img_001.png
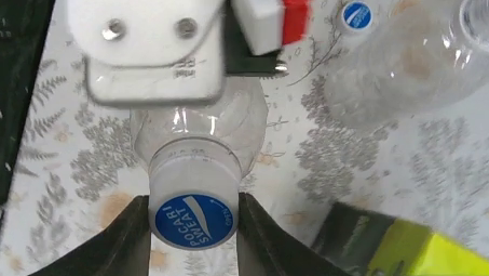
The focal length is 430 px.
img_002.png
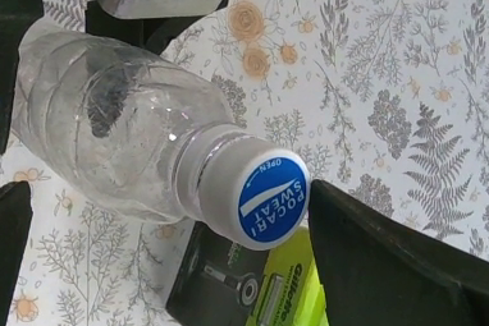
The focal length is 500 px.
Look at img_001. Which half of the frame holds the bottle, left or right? right
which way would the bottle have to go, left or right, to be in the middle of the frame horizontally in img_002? right
